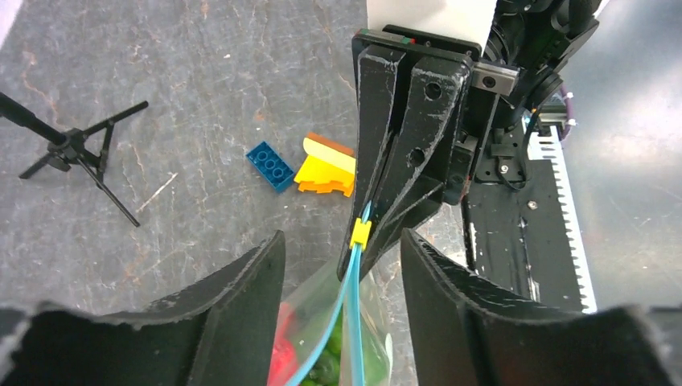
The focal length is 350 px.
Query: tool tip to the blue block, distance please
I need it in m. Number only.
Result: 0.323
